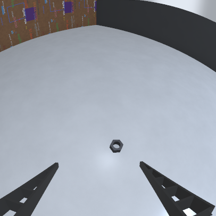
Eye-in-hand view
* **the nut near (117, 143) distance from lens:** 20.6 cm.
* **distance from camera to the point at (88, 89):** 30.8 cm.
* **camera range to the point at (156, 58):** 49.6 cm.
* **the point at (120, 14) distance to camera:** 79.1 cm.
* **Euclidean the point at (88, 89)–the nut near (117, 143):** 16.2 cm.
